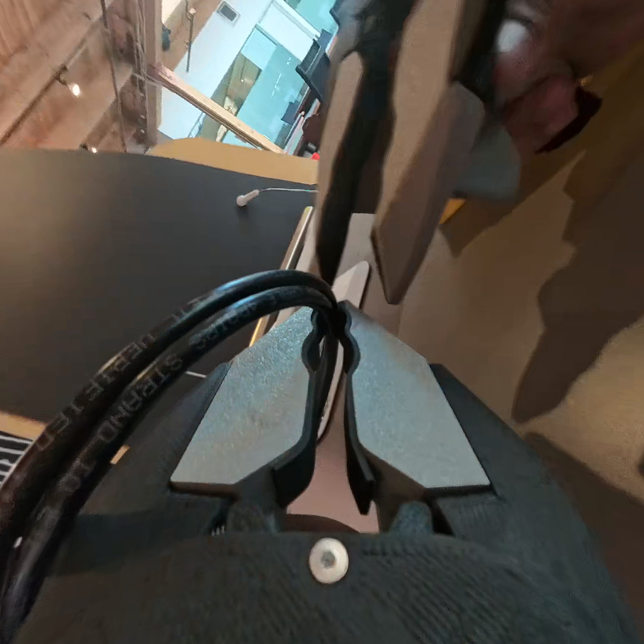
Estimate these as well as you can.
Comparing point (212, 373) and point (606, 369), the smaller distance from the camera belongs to point (212, 373).
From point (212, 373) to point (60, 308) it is 0.281 m.
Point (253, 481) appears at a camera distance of 0.064 m.
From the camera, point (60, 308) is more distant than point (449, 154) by 0.194 m.
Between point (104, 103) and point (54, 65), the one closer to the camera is point (54, 65).
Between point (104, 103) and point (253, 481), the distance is 6.400 m.
